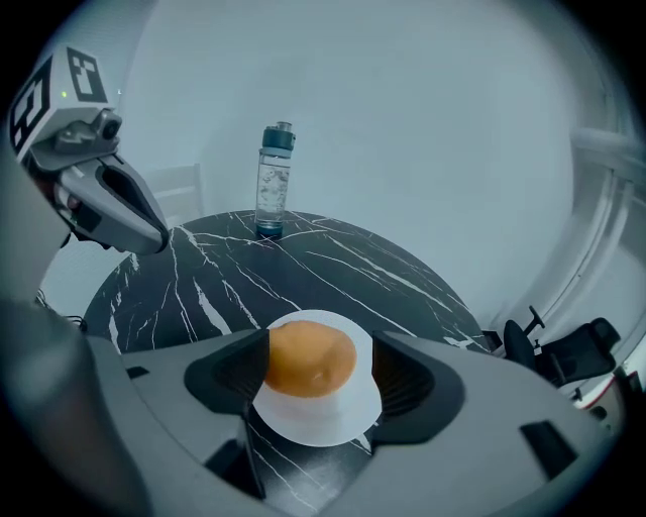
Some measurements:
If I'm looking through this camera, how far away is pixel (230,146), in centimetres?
55.7 centimetres
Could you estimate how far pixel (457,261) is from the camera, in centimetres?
70.4 centimetres
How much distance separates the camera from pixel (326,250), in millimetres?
368 millimetres
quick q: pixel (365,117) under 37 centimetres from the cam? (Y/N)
N
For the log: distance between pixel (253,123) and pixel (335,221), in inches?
22.7 inches
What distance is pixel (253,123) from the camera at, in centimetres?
51.1 centimetres
